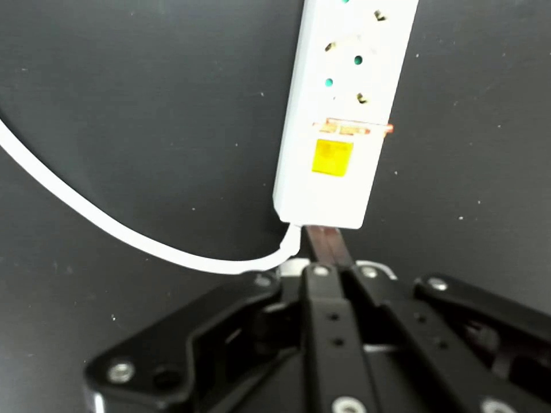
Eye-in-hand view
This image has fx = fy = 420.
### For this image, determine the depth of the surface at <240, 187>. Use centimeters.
Approximately 27.3 cm.

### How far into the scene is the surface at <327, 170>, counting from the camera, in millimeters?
It's roughly 236 mm from the lens.

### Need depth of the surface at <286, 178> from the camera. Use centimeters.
About 24.6 cm.

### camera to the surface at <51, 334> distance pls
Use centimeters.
The surface at <51, 334> sits about 29.6 cm away.

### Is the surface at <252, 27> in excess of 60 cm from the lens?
No.

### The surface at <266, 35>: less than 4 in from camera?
No.

